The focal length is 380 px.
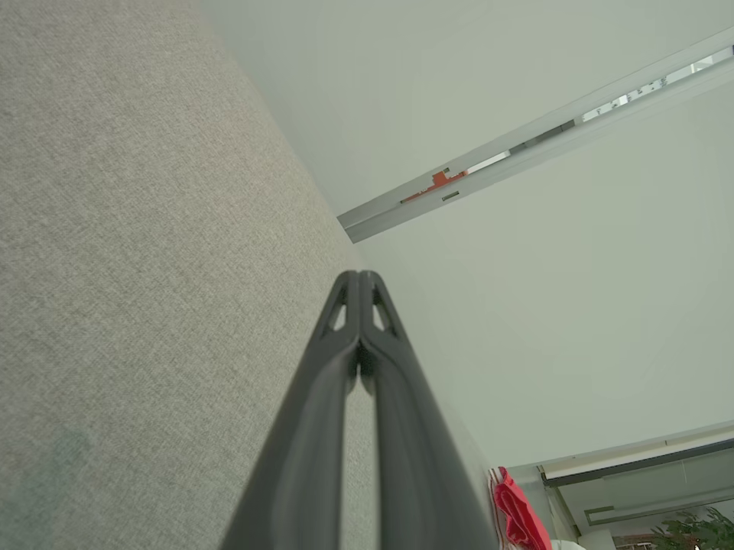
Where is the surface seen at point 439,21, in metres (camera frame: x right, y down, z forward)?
(0.123, -0.427, 0.605)

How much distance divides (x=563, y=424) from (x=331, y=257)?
1.06 meters

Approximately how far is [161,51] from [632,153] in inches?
30.78

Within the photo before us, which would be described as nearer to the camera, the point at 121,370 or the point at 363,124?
the point at 121,370

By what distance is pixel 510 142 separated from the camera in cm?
70.2

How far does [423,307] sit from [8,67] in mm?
853

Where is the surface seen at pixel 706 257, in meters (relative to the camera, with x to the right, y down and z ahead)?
(0.716, -0.038, 0.783)

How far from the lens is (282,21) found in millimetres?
623

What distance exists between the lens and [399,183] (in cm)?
76.5

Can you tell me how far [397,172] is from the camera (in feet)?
2.47

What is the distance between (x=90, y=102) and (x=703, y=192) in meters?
0.96

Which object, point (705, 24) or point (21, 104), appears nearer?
point (21, 104)

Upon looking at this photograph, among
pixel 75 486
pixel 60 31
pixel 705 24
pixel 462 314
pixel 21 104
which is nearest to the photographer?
pixel 75 486

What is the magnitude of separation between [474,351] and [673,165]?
583mm

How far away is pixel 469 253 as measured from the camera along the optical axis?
0.84 m

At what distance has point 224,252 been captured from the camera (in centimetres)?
24.5

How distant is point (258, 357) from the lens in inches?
9.40

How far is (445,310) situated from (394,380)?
34.67 inches

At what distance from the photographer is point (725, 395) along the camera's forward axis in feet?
3.24

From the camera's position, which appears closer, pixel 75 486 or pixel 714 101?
pixel 75 486

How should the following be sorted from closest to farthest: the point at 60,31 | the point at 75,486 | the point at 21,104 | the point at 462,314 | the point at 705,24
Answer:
1. the point at 75,486
2. the point at 21,104
3. the point at 60,31
4. the point at 705,24
5. the point at 462,314

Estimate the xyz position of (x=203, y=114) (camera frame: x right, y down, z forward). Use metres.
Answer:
(-0.128, -0.127, 0.281)

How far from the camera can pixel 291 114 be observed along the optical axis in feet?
2.32
